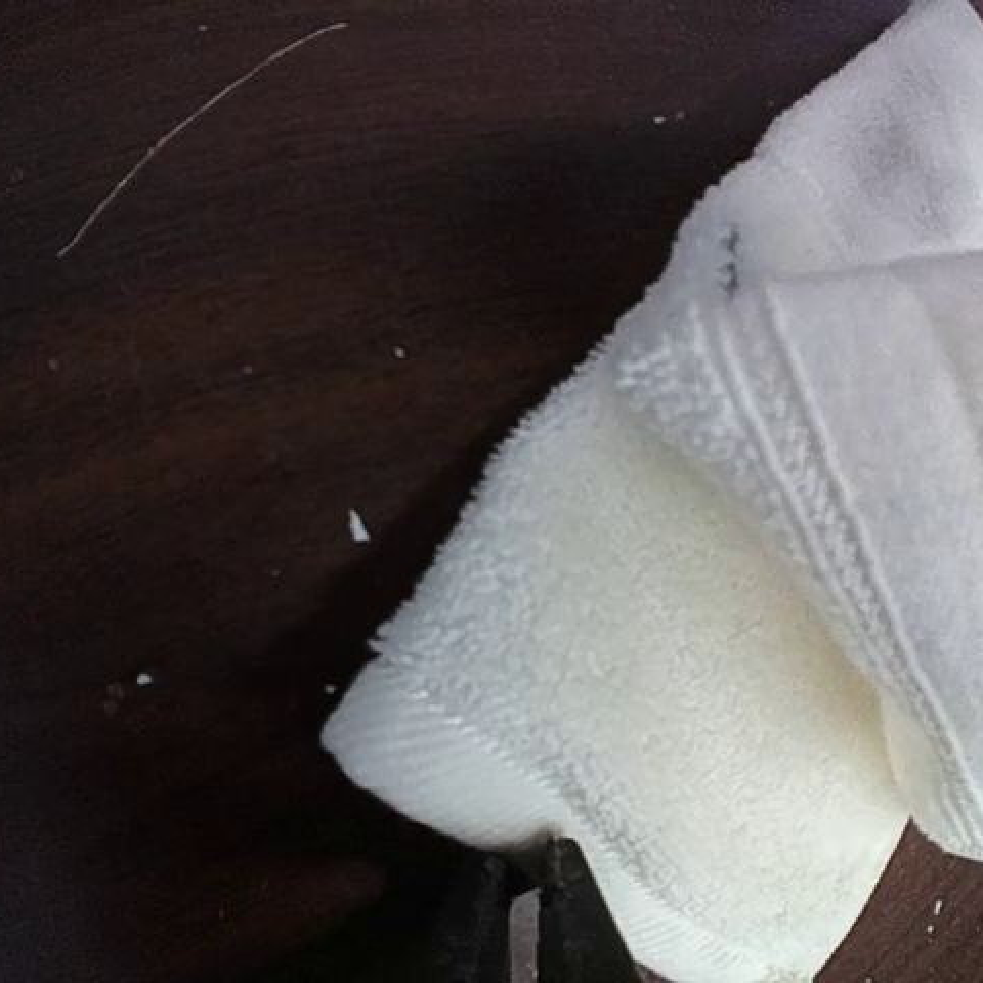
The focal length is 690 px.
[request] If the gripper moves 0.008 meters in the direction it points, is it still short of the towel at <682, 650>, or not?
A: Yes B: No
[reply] A
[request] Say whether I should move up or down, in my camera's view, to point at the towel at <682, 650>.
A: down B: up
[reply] B
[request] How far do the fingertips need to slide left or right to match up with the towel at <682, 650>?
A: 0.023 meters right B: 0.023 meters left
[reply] A
